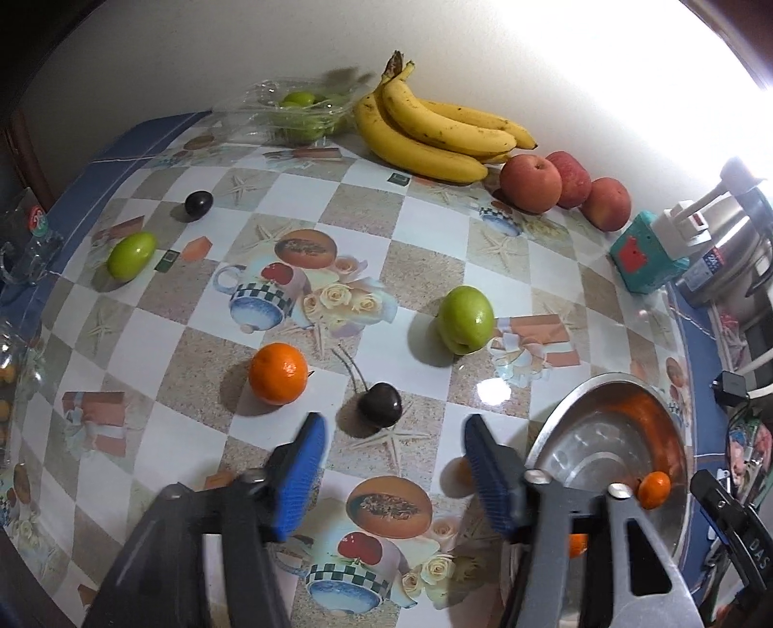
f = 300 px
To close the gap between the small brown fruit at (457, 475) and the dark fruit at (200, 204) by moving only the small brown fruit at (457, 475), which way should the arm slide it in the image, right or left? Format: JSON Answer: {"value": "left"}
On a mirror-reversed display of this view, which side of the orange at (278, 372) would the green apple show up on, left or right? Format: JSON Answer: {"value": "left"}
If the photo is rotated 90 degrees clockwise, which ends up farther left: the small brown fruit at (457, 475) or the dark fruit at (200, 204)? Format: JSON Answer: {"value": "the small brown fruit"}
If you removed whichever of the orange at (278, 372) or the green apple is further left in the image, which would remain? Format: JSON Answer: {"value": "the green apple"}
